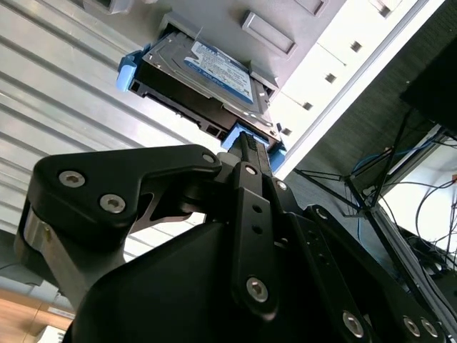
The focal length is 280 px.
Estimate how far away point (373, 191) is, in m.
1.36
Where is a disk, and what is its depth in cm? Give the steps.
Pixel: (208, 71)
Edge pixels: (158, 41), (268, 106)
Size in pixels = sqrt((268 - 158)^2 + (106 - 41)^2) = 128 px
Real size ≈ 9.6 cm
Distance from the camera = focal length * real size / size in pixels = 280 * 9.6 / 128 = 21.0 cm
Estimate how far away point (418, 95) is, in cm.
108.9
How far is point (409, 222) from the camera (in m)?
1.37
